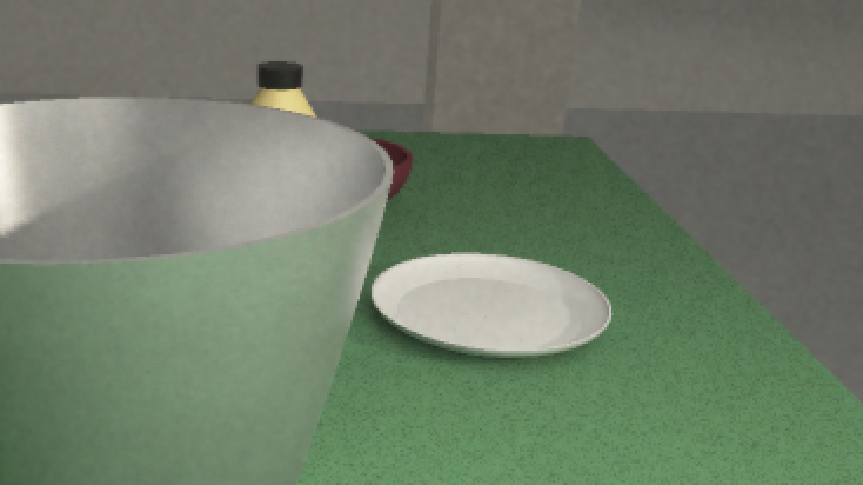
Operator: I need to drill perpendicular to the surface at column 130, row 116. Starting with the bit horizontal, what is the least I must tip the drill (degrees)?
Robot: Approx. 10°.
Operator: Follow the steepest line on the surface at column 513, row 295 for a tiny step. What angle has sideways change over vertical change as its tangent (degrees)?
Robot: Approx. 89°.
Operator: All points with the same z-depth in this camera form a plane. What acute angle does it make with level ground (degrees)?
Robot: Approx. 70°.
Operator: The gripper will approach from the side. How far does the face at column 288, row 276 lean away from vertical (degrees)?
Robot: Approx. 10°.
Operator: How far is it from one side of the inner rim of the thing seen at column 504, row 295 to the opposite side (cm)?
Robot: Approx. 14.6 cm.
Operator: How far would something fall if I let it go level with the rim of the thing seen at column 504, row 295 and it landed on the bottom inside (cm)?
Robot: Approx. 1.2 cm.
